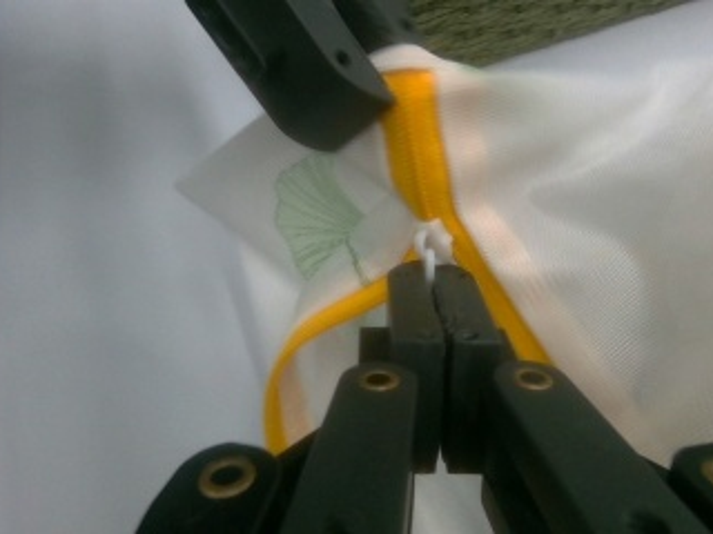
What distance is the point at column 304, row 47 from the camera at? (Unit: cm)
11 cm, roughly.
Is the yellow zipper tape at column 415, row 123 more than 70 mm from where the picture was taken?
yes
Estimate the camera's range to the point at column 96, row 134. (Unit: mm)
I'd estimate 232 mm.
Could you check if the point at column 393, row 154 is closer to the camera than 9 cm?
no
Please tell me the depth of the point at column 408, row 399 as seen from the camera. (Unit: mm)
That's 66 mm.
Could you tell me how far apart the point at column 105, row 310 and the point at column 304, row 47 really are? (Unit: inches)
Approximately 5 in.
